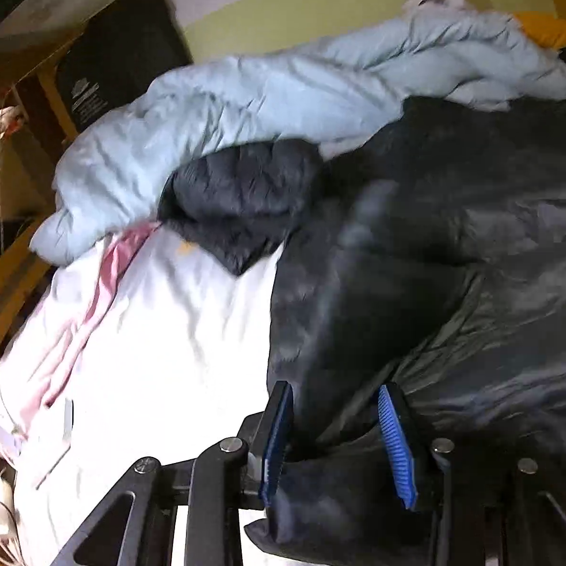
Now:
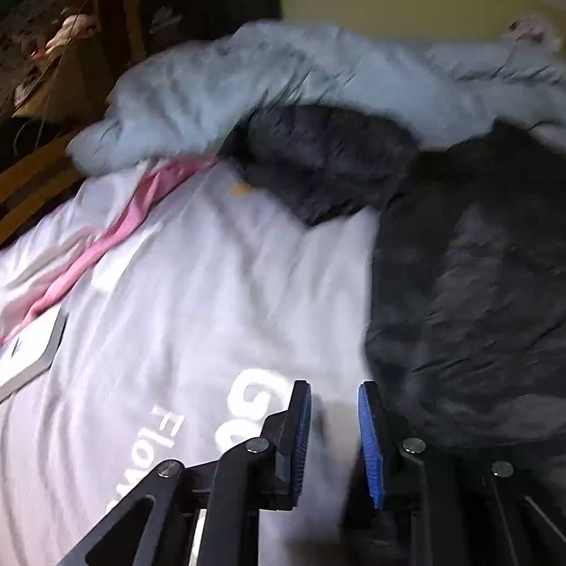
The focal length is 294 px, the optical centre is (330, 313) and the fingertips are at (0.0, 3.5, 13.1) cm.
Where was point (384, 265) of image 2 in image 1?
[280, 308]
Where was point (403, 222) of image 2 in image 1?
[298, 258]
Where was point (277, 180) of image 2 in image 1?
[207, 234]
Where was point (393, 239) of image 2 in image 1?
[287, 279]
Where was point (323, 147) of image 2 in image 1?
[237, 190]
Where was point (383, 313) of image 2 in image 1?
[278, 355]
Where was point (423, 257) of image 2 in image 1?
[313, 290]
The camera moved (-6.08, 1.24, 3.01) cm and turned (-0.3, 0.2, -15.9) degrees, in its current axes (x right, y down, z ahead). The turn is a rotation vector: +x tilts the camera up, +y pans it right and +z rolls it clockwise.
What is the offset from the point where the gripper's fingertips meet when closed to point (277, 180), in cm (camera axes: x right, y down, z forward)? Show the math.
Match in image 1: (207, 234)
Lens distortion: too large to triangulate
Depth ~ 29.0 cm
Right of the camera ~ -5.7 cm
Down from the camera ~ -14.3 cm
Offset = (right, down, depth) - fingertips = (-5.7, -14.3, 29.0) - (0.0, 3.5, 13.1) = (-5.7, -17.8, 15.9) cm
If I closed now, would that point be between the fingertips? no
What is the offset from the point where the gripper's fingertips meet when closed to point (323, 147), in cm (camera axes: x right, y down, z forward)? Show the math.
Match in image 1: (237, 190)
Lens distortion: too large to triangulate
Depth ~ 28.2 cm
Right of the camera ~ -0.7 cm
Down from the camera ~ -18.1 cm
Offset = (right, down, depth) - fingertips = (-0.7, -18.1, 28.2) - (0.0, 3.5, 13.1) = (-0.7, -21.6, 15.1) cm
If I closed now, would that point be between the fingertips? no
